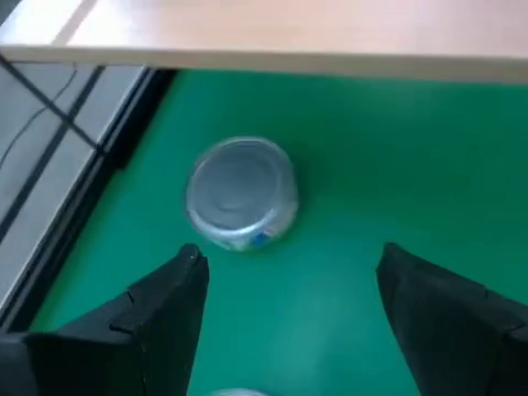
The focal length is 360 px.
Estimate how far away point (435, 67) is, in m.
0.131
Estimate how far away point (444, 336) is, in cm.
7.3
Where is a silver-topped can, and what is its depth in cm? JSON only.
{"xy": [241, 207], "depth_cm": 25.9}
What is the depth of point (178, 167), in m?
0.334
